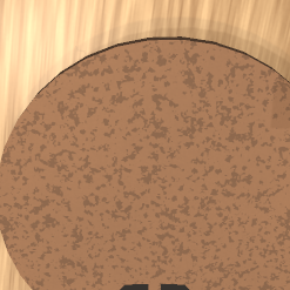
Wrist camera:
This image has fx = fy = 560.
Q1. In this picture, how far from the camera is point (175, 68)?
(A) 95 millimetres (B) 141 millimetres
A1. B

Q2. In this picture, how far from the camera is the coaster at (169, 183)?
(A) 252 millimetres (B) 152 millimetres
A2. B

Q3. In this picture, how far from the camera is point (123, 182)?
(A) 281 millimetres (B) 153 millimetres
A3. B

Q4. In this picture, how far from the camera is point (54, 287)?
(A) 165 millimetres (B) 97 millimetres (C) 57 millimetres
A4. A

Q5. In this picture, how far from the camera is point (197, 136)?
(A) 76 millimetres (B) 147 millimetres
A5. B

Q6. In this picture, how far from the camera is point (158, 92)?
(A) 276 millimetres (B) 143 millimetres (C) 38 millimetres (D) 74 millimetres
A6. B

